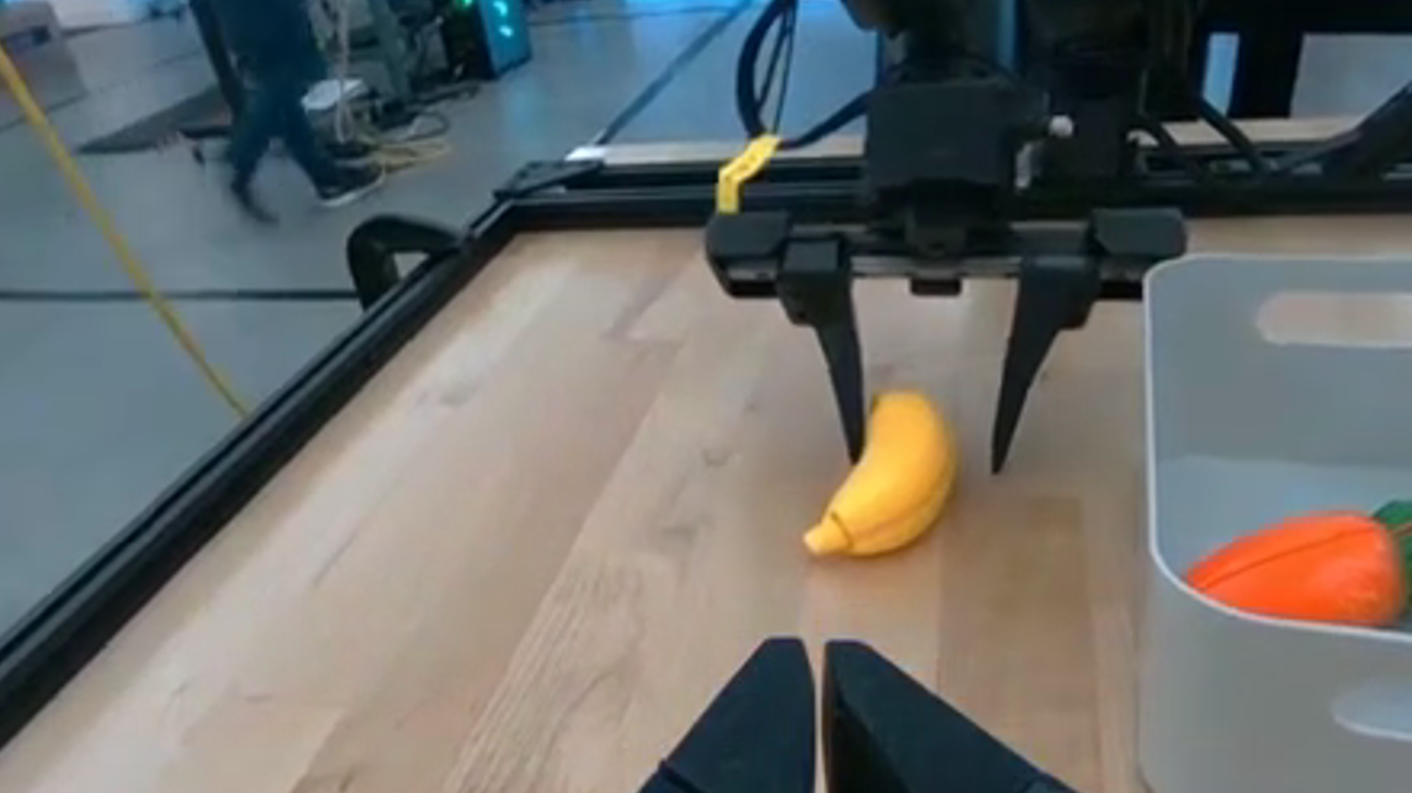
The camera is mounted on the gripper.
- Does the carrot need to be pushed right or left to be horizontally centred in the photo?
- left
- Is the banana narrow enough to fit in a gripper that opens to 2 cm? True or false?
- false
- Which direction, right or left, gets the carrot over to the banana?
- left
